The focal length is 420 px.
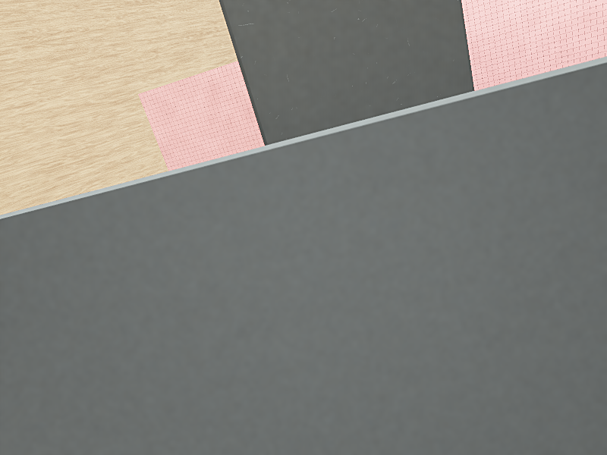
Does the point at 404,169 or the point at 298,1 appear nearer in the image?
the point at 404,169

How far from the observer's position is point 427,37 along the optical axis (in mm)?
499

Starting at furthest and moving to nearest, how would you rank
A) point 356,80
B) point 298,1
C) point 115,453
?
point 356,80 → point 298,1 → point 115,453

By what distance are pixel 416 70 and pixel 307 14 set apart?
0.15 metres

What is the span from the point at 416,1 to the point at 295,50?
14.9 centimetres

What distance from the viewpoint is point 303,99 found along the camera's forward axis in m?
0.51

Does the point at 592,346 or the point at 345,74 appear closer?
the point at 592,346

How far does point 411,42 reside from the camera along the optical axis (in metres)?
0.50

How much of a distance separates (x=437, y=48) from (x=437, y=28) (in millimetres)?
22

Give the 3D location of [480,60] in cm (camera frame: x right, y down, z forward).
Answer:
(46.2, -43.7, 110.1)

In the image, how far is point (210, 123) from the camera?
1.32 m

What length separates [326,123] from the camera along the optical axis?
20.59 inches

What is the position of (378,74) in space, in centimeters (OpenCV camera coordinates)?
(9.0, -18.4, 50.9)

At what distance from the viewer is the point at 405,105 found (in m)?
0.52

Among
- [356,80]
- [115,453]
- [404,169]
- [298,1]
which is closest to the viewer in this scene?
[404,169]

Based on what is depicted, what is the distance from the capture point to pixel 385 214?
0.23 m

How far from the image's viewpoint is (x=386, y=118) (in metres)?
0.21

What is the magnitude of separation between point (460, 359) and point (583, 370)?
6.5 centimetres

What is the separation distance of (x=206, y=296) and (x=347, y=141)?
0.441 feet

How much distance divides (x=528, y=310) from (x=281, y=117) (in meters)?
0.37

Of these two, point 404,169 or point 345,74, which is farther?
point 345,74

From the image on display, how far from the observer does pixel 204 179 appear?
239 millimetres

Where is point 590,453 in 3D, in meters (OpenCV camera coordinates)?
(0.174, 0.137, 0.255)
